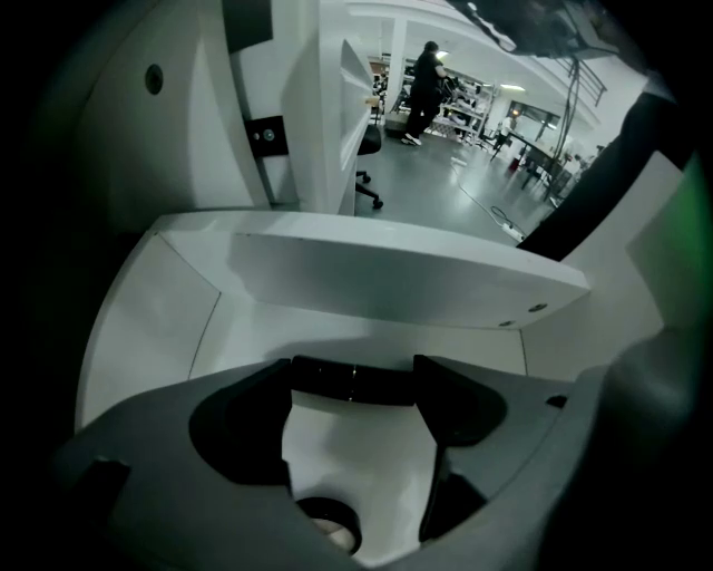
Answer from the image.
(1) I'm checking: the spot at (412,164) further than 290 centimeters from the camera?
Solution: no
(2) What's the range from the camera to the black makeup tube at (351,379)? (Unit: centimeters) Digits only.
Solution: 8.6
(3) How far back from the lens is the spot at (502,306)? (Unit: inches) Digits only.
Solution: 3.2
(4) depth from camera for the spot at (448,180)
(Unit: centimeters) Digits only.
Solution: 143.5
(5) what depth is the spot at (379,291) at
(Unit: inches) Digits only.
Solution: 3.4
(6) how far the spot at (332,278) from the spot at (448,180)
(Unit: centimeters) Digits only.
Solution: 196.5
